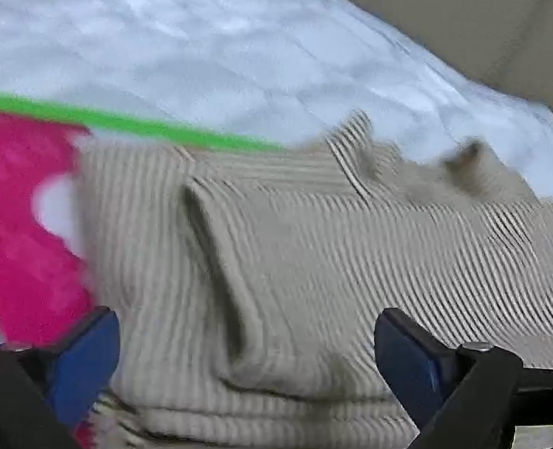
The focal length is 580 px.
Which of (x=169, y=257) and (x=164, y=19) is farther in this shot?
(x=164, y=19)

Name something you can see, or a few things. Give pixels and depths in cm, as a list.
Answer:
- folded garment (368,279): 20.3 cm

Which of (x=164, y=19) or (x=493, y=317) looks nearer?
(x=493, y=317)

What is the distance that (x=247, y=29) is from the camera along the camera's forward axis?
1.301 ft

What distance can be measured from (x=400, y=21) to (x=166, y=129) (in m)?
0.286

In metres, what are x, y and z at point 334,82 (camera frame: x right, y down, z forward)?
(0.040, -0.096, 0.384)

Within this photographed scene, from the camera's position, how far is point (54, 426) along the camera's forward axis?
0.243 feet

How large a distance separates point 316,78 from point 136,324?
25.0 cm

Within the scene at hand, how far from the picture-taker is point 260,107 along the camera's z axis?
0.333 meters

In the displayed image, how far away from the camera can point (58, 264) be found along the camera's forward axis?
8.27 inches

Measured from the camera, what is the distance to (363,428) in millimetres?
174

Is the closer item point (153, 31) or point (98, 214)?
point (98, 214)

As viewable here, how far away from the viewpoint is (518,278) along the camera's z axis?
0.219m

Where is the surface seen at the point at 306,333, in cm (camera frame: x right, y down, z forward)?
(1.0, 3.4, 18.2)

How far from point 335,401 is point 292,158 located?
0.115m

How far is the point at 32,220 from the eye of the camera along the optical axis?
0.219m

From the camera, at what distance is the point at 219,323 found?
0.183 m

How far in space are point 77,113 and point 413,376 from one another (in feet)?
0.703
